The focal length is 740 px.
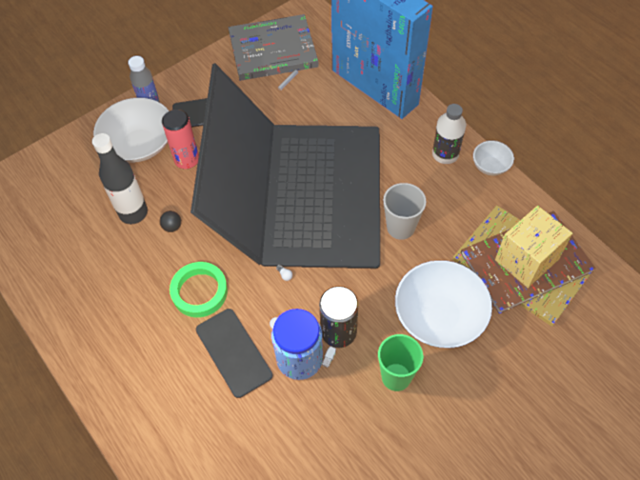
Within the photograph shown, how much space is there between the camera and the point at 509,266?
135.4 centimetres

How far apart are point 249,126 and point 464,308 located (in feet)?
1.813

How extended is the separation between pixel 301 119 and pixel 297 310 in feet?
1.733

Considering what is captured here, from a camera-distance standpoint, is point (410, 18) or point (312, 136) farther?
point (312, 136)

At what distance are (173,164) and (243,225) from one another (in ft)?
0.872

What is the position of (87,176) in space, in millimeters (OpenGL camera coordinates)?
(-481, 131, -1531)

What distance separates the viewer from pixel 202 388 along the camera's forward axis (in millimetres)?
1296

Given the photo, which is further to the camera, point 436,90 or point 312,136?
point 436,90

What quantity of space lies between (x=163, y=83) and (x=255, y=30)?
0.245 metres

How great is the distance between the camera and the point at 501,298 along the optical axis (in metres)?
1.340

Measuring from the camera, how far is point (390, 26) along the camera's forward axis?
1.406 meters

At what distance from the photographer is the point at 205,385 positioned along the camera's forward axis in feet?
4.260

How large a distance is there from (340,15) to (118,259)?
0.659 meters

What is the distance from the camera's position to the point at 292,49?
1671 mm

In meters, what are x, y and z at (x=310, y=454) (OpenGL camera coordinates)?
(-0.015, -0.358, -1.233)

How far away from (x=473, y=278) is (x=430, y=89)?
1651 mm

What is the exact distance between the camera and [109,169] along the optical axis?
132.8cm

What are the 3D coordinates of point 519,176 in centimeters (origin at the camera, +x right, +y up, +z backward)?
(40.8, 12.9, -150.8)

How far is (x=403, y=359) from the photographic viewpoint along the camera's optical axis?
4.217ft

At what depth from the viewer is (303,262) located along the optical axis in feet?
4.608

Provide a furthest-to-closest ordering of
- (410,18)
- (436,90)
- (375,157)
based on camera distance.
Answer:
(436,90), (375,157), (410,18)

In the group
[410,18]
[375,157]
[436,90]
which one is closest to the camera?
[410,18]
